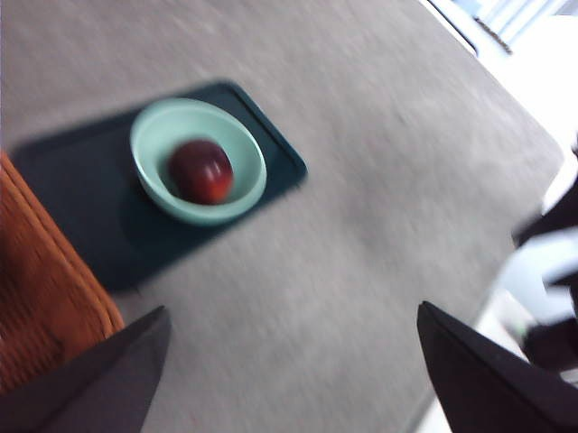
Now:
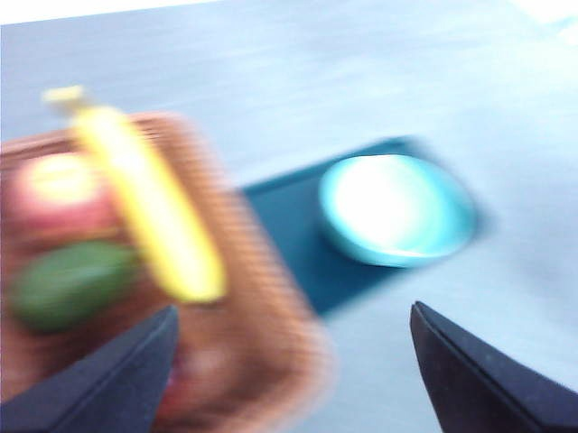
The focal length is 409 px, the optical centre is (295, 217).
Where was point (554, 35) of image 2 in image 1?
out of view
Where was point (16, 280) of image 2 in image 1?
out of view
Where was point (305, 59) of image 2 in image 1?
out of view
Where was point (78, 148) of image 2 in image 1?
out of view
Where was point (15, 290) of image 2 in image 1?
out of view
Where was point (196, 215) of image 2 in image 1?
out of view
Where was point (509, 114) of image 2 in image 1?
[342, 63]
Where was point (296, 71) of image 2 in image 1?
out of view
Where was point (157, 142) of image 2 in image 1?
out of view
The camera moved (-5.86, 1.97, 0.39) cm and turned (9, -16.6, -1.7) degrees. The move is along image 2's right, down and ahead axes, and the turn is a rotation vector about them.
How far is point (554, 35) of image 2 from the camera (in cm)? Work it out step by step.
In image 1: out of view, so can't triangulate
Estimated depth ≈ 83.0 cm
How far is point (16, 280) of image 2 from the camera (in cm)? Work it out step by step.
In image 1: out of view, so can't triangulate
Estimated depth ≈ 27.1 cm
